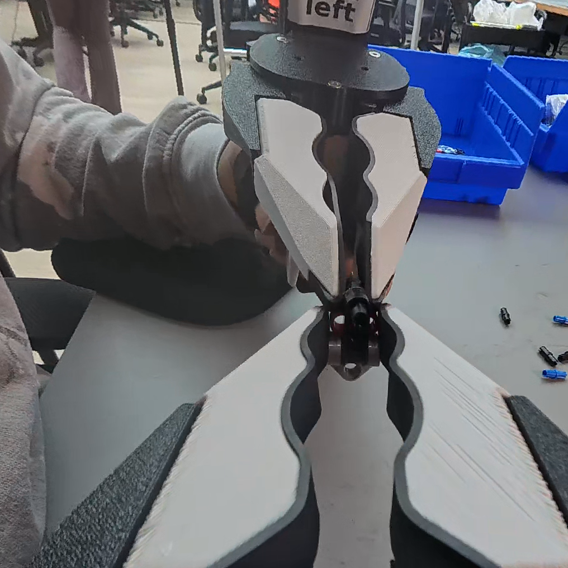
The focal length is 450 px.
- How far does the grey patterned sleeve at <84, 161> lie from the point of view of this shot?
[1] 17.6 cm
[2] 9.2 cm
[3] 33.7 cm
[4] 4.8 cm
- [3]
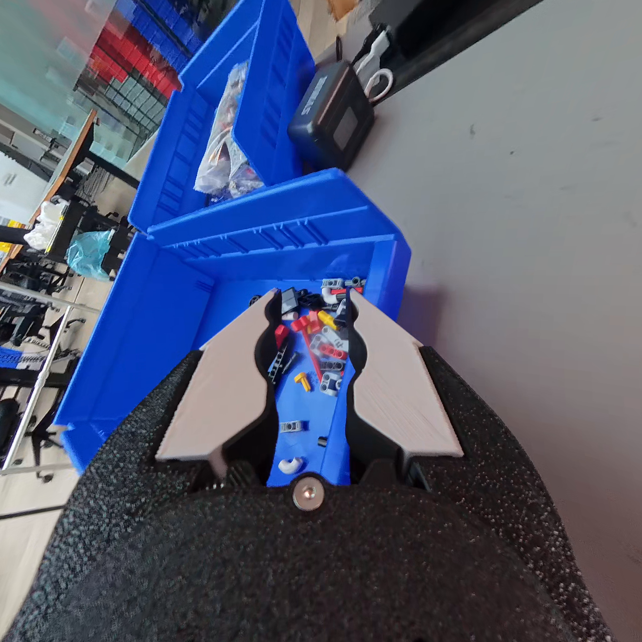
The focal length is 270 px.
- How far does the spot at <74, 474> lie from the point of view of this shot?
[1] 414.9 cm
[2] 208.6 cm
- [2]
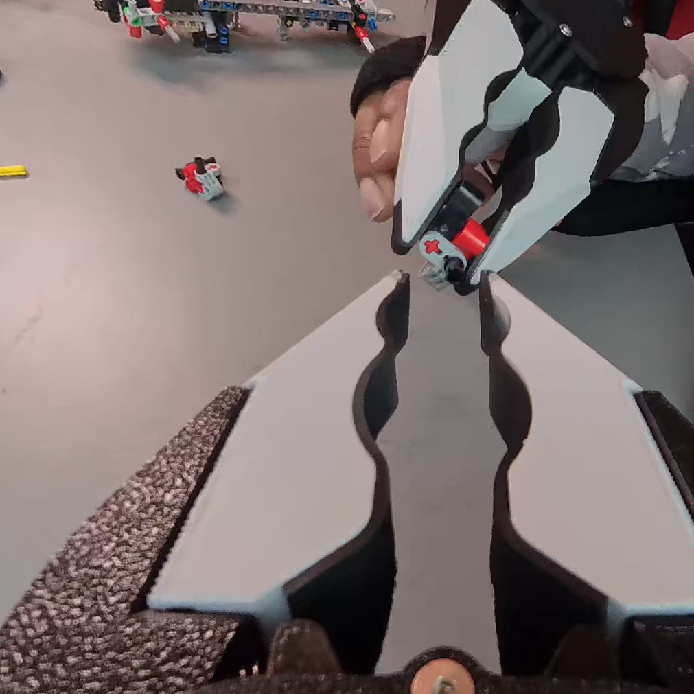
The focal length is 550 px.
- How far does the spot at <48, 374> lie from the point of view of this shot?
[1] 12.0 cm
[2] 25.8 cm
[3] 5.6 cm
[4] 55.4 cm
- [2]
